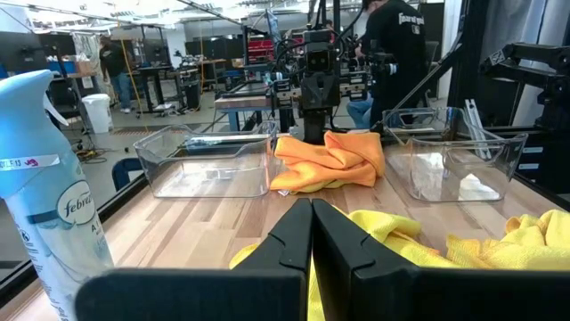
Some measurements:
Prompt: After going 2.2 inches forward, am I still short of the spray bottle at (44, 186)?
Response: Yes.

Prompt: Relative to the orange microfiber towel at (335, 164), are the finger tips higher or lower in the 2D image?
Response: The finger tips are lower in the 2D image.

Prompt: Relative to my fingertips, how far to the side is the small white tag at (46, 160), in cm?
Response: 20.9 centimeters to the left, more or less.

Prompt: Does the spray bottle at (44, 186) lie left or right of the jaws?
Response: left

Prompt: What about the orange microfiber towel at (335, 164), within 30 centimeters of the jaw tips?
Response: No.

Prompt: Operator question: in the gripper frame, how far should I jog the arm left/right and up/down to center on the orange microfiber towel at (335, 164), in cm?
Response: Move 7.6 centimeters to the right and 12.6 centimeters down.

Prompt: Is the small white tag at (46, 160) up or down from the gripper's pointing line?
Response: In the tool frame, pointing straight at the small white tag at (46, 160) requires the gripper to move down.

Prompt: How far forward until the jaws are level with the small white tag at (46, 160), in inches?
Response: 4.9 inches from the fingertips.

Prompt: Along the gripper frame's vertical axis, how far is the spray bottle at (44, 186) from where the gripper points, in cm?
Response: The TCP, moving up or down in the tool frame to center on the spray bottle at (44, 186), needs to go 4.4 centimeters down.

